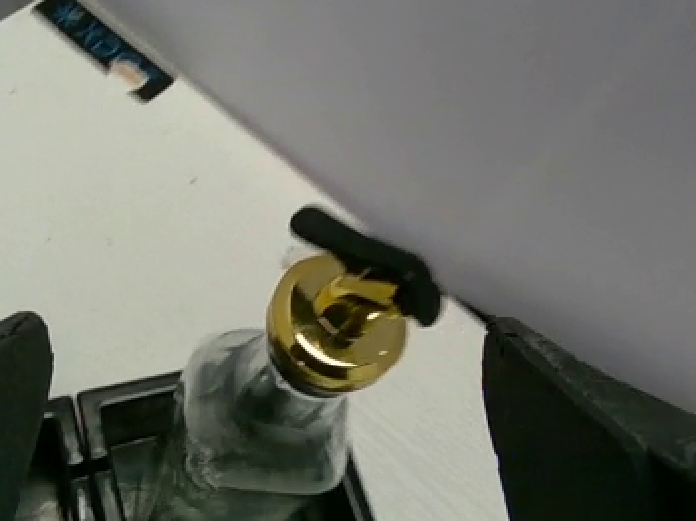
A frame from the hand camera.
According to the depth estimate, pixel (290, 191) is 53 cm from the camera.
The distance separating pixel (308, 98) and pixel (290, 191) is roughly 6 cm.
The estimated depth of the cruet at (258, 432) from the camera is 24 cm.
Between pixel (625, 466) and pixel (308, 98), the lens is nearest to pixel (625, 466).
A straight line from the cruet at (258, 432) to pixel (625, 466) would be 16 cm long.
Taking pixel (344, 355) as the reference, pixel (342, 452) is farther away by 7 cm.
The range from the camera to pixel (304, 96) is 50 cm.
